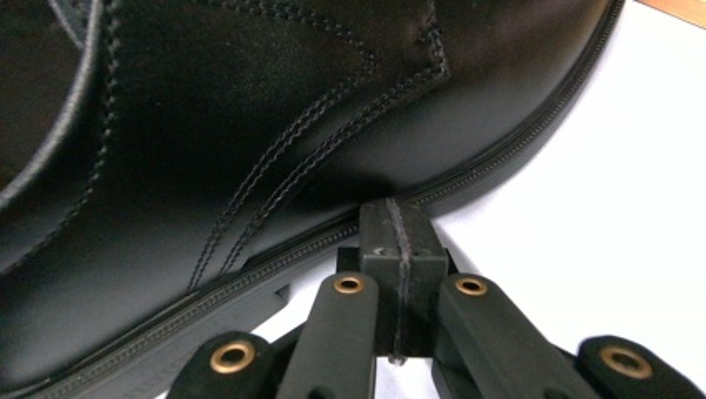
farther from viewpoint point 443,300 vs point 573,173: Point 573,173
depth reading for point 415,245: 7.9 centimetres
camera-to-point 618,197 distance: 11.9 centimetres
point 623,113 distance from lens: 13.4 centimetres
